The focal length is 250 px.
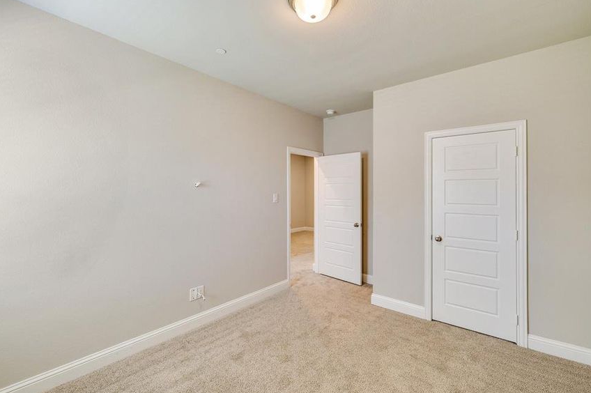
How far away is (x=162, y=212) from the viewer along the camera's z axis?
2.40m

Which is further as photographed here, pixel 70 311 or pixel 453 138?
pixel 453 138

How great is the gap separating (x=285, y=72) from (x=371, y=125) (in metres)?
1.85

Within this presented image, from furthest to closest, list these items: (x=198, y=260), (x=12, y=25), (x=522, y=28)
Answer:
(x=198, y=260), (x=522, y=28), (x=12, y=25)

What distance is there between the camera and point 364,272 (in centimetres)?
406

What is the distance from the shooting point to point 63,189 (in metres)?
1.84

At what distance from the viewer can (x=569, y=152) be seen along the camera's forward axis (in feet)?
7.27

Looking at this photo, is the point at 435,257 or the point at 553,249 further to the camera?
the point at 435,257

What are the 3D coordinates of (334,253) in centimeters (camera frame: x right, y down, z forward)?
(65, 95, 421)

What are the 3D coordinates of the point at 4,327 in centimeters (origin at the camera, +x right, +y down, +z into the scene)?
(-196, 88, 164)

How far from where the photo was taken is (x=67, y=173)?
1867 mm

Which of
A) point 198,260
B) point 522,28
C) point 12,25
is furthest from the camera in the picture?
point 198,260

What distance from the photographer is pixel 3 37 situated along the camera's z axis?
160 centimetres

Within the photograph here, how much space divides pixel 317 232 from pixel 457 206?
88.7 inches

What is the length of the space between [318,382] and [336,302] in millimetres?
1444

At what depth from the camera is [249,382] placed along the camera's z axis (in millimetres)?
1901

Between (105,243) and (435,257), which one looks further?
(435,257)

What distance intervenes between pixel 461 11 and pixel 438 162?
56.8 inches

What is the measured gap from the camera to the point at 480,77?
256 cm

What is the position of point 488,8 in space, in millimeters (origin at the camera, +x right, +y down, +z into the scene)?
(1329, -1300, 1747)

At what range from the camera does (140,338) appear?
226 cm

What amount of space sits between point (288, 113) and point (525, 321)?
358 cm

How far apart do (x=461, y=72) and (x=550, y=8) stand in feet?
2.91
